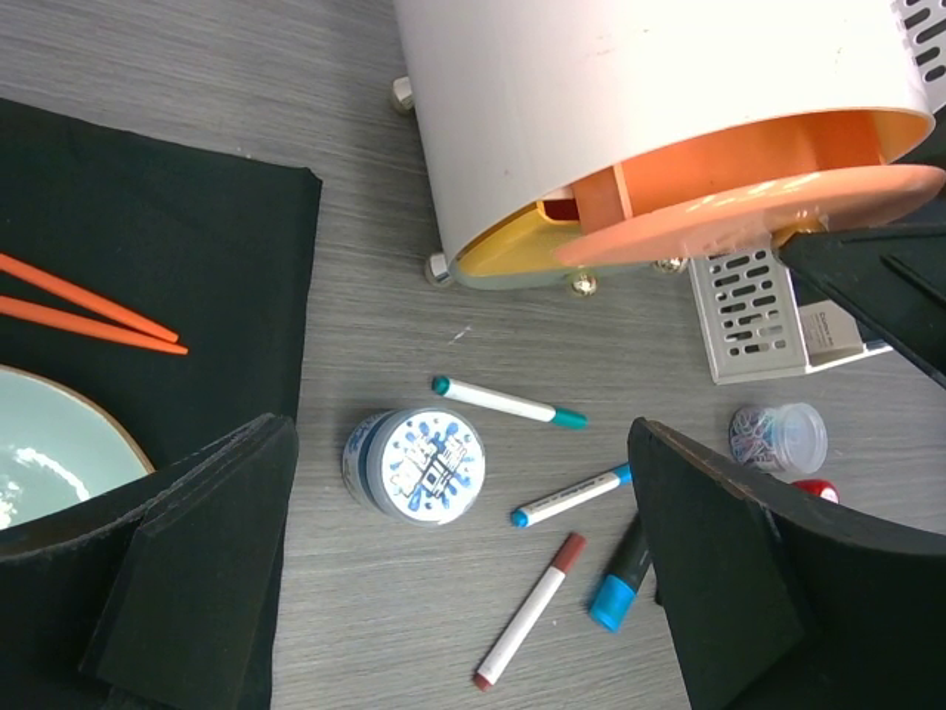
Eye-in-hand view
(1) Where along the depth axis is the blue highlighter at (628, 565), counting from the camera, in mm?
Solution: Roughly 428 millimetres.
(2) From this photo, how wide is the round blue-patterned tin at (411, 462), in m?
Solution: 0.058 metres
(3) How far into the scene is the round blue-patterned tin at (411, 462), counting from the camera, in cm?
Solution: Depth: 30.5 centimetres.
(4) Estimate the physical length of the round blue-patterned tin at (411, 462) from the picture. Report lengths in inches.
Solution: Probably 3.3 inches.
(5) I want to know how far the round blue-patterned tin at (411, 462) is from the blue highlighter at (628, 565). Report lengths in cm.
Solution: About 21.6 centimetres, straight-line.
